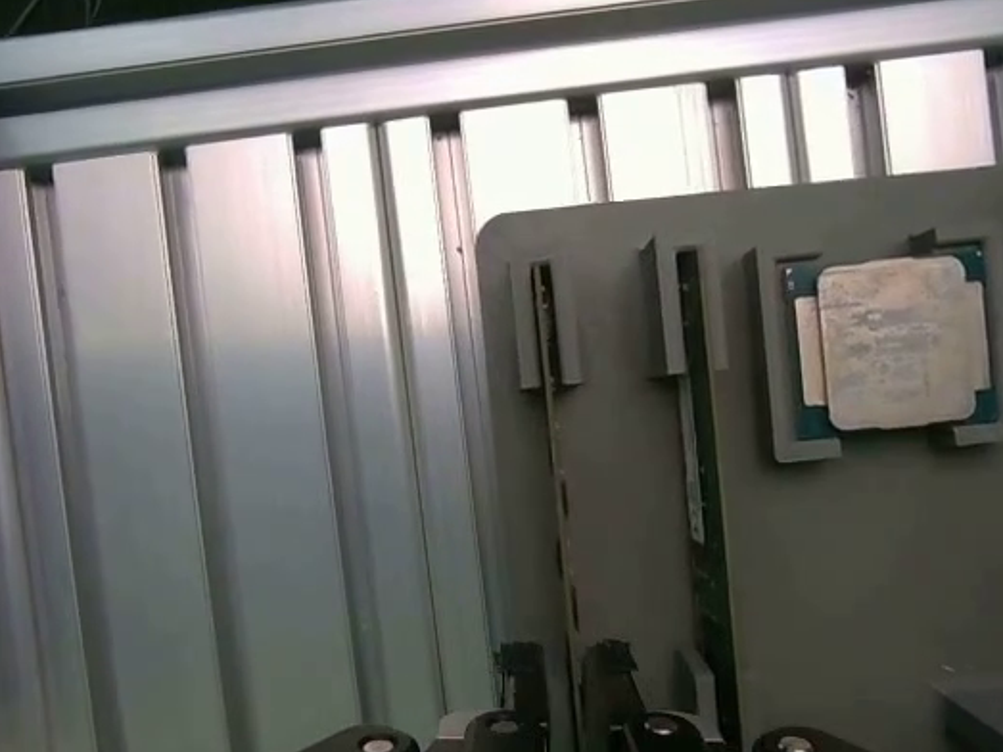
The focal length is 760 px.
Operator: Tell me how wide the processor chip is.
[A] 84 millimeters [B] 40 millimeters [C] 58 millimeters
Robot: [B] 40 millimeters
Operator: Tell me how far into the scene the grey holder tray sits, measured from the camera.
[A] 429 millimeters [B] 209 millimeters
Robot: [B] 209 millimeters
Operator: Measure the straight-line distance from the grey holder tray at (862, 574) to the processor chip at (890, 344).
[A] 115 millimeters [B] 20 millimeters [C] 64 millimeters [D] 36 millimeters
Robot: [C] 64 millimeters
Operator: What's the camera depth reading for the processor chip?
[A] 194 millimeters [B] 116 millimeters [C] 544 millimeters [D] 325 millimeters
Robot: [A] 194 millimeters
